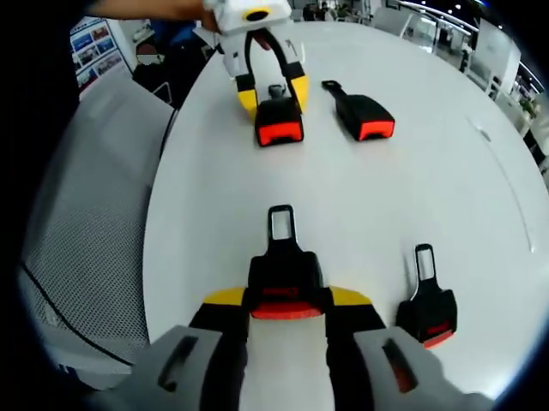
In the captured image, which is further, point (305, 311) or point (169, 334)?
point (305, 311)

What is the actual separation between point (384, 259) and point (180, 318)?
0.187 m

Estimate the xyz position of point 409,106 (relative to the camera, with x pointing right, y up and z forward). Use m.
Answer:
(0.206, 0.167, 0.202)

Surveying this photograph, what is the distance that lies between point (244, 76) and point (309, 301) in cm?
24.0

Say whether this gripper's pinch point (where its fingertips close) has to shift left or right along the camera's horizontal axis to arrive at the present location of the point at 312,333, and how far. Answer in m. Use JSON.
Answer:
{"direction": "right", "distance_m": 0.019}

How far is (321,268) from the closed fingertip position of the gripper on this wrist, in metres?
0.032

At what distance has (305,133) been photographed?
0.195 meters

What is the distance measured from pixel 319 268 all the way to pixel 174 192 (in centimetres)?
18.1

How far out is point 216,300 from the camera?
8.7 cm

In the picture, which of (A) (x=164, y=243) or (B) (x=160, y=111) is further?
(B) (x=160, y=111)

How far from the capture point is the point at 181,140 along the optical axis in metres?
0.235

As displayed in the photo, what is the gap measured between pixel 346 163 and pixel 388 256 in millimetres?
98

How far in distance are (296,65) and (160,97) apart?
1806mm

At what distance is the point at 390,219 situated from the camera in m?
0.138

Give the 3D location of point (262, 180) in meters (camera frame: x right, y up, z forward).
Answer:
(-0.018, 0.029, 0.175)

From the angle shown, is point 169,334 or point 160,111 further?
point 160,111

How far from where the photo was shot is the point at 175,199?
0.608 ft

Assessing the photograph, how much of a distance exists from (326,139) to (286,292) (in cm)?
15.9

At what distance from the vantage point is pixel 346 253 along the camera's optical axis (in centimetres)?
13.4

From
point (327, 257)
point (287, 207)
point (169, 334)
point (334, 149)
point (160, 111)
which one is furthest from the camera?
point (160, 111)

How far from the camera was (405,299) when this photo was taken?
10.8 cm

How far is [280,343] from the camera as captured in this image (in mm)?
110

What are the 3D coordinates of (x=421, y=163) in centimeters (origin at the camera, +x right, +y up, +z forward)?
(15.9, 5.3, 15.6)

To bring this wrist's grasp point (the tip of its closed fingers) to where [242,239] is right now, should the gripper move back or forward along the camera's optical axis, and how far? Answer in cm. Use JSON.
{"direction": "forward", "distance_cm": 2.7}

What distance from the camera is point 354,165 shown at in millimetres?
167

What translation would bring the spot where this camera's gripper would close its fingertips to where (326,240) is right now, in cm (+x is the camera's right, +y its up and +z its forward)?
(3.2, 3.8, 1.5)

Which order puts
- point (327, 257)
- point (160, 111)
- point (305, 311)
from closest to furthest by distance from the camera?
point (305, 311), point (327, 257), point (160, 111)
